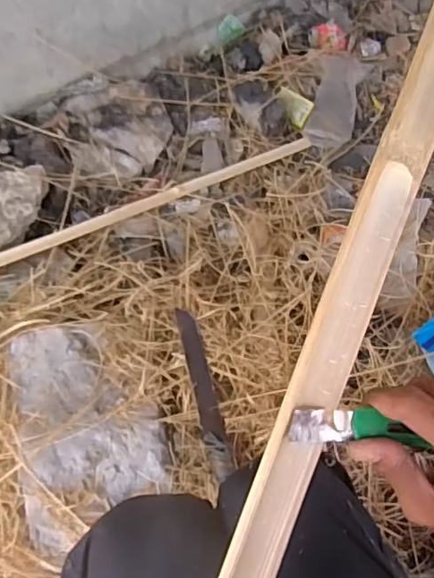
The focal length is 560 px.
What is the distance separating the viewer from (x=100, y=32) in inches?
47.44

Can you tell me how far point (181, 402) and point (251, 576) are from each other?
1.852 ft

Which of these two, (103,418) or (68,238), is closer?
(103,418)

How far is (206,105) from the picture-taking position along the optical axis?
1.271 m

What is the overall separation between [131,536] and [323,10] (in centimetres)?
130.3

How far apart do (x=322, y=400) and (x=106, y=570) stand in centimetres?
26.2

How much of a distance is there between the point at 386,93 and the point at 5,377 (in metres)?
0.992

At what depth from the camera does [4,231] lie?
3.440 feet

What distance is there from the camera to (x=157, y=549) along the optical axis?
432 mm

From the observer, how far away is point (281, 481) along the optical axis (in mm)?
295

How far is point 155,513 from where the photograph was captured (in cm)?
44.3

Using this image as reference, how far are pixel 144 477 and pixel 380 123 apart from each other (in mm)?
898

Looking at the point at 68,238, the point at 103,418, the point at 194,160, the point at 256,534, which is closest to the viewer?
the point at 256,534

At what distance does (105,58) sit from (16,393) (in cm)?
72.3

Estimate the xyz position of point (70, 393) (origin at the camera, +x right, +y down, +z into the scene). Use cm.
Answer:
(-20.2, 15.8, 87.0)

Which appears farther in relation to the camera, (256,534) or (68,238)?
(68,238)

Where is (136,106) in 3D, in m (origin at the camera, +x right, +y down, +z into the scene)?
(-0.149, -0.370, 1.249)

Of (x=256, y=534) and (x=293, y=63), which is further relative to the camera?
(x=293, y=63)

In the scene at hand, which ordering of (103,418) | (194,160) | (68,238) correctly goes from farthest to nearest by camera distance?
(194,160) > (68,238) > (103,418)

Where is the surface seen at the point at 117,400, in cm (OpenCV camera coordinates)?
(-13.5, 16.8, 85.6)

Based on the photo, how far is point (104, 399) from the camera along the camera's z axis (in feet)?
2.822

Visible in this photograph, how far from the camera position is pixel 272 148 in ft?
3.956

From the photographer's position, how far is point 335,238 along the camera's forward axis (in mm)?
1043
